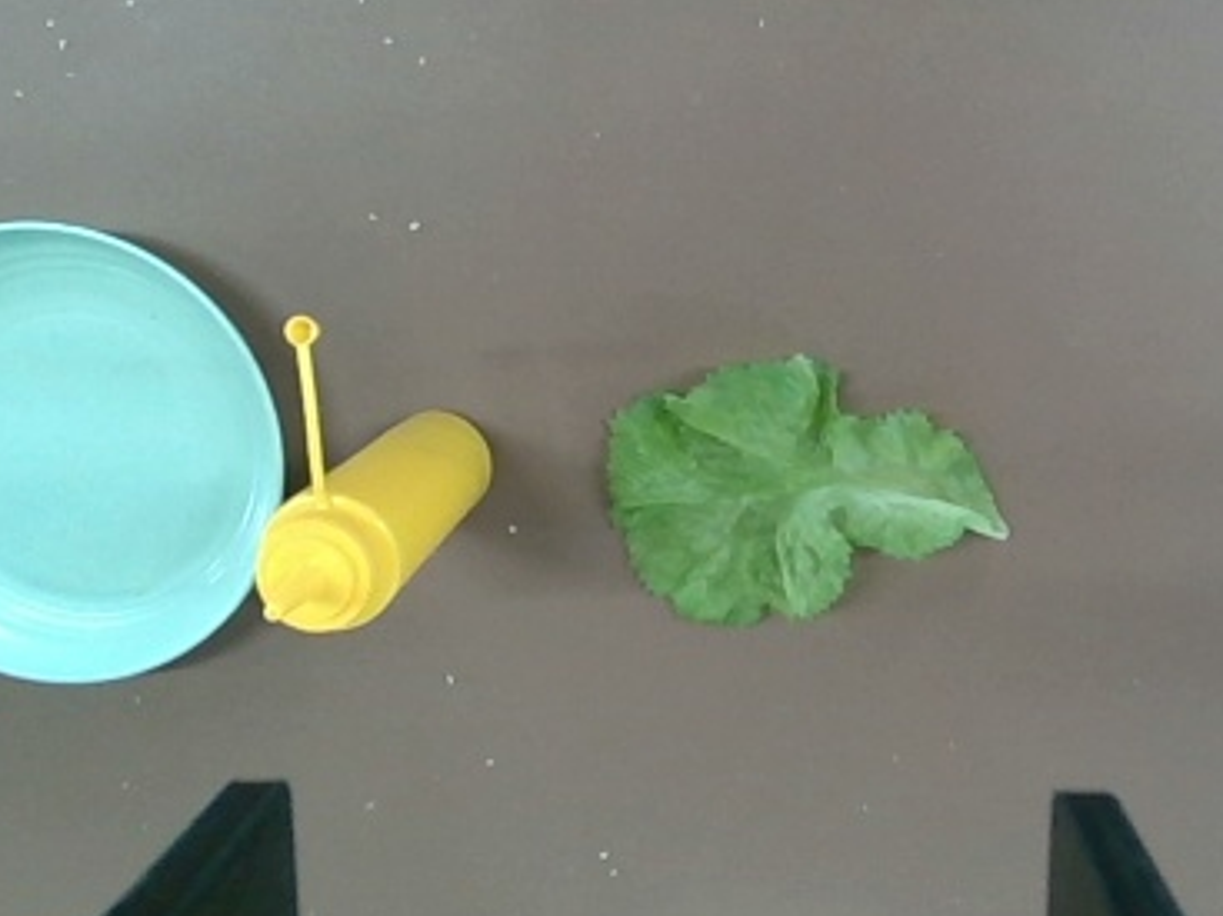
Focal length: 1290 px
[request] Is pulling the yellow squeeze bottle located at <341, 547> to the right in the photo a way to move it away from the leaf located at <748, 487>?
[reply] No.
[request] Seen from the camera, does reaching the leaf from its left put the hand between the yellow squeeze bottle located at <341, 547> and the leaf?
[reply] Yes.
